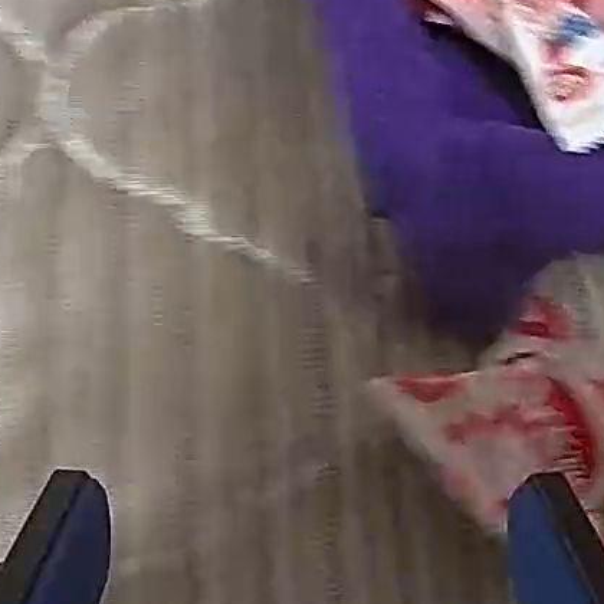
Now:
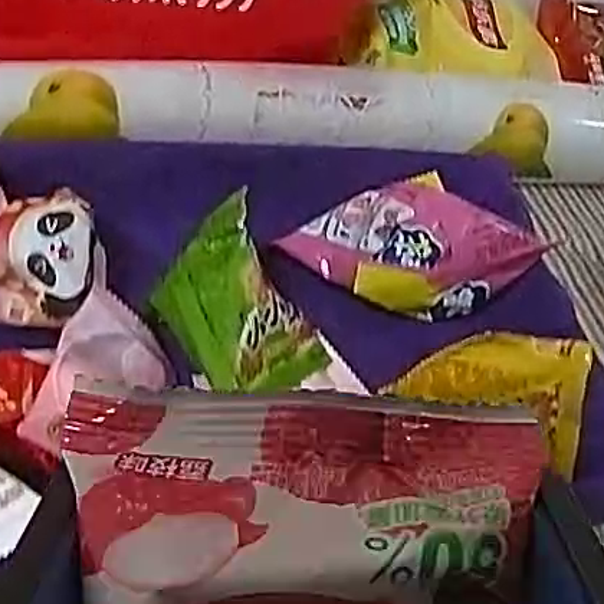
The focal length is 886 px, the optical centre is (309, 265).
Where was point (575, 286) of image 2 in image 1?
out of view
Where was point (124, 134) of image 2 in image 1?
out of view
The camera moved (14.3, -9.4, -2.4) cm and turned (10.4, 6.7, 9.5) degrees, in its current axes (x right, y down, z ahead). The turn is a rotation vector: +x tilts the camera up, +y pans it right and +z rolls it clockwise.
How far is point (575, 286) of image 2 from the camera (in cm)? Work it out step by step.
In image 1: out of view, so can't triangulate
Depth by eye: about 49.2 cm
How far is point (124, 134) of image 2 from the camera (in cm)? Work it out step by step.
In image 1: out of view, so can't triangulate
Depth by eye: about 39.9 cm
